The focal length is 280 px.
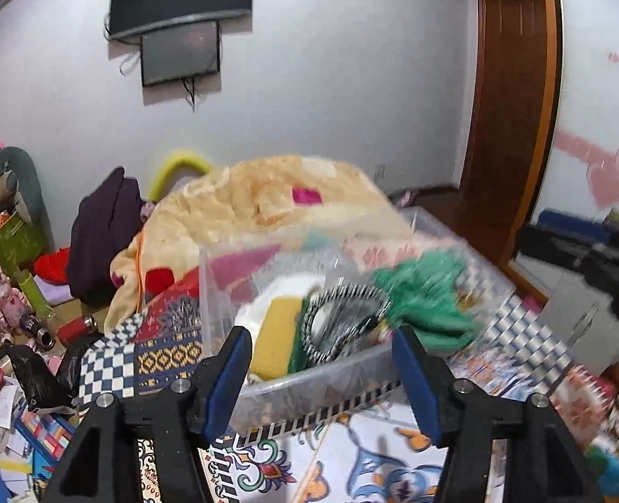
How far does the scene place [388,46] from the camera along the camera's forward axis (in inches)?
53.68

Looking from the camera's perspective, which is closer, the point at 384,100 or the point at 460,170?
the point at 384,100

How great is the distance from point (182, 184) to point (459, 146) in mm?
2136

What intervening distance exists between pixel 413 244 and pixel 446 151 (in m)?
2.12

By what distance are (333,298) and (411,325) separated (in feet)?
0.19

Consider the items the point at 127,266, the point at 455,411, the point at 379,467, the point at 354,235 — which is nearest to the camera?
the point at 455,411

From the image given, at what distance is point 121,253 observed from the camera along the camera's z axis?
23.11 inches

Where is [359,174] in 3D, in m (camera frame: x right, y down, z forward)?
(0.166, -0.259, 0.896)

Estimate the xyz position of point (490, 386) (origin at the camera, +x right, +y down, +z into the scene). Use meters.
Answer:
(0.168, 0.126, 0.197)

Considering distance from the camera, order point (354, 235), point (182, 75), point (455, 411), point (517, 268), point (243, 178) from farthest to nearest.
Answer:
point (517, 268)
point (182, 75)
point (243, 178)
point (354, 235)
point (455, 411)

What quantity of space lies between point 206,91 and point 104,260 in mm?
1037

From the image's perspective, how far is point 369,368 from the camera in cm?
17.5

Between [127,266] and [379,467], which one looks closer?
[379,467]

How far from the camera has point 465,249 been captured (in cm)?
25.2

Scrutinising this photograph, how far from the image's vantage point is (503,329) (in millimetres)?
250

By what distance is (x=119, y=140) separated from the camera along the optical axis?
1.12 meters

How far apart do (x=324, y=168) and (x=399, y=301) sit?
719 mm

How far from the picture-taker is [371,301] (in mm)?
182

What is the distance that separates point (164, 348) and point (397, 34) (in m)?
1.99

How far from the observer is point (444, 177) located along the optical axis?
2168mm

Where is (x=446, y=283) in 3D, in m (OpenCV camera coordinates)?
(0.098, 0.023, 0.180)

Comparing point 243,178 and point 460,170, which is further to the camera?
point 460,170

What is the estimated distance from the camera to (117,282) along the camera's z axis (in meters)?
0.53
